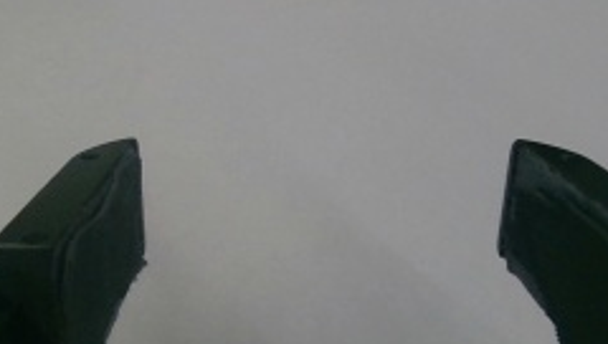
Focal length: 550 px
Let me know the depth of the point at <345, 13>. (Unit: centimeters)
26.9 cm

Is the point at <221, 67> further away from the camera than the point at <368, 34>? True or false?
false

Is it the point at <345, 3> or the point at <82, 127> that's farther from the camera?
the point at <345, 3>

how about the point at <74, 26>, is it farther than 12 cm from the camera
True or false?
true

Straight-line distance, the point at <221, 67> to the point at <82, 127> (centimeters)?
6.3 cm

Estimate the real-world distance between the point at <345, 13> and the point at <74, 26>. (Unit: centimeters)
12.7 cm

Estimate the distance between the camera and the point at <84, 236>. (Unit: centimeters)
7.1 cm

